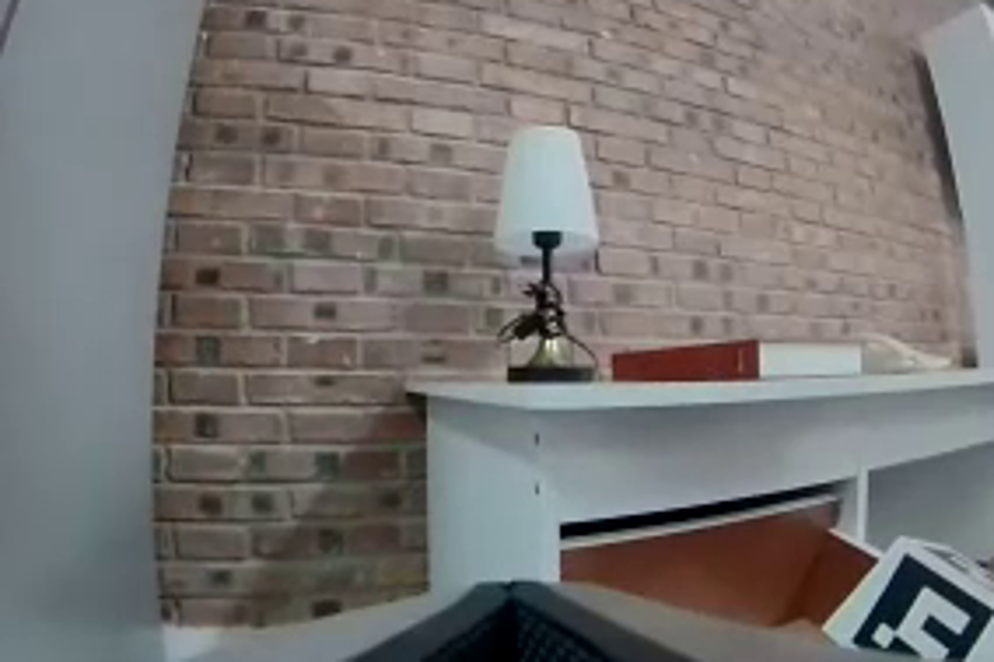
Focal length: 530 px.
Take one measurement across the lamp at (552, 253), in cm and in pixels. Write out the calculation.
True span ≈ 13.2 cm
Edges: (502, 253), (589, 253)
Span in the image = 589 - 502 = 87 px
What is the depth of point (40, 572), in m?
0.318
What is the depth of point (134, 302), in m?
0.587
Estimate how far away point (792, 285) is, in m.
1.135
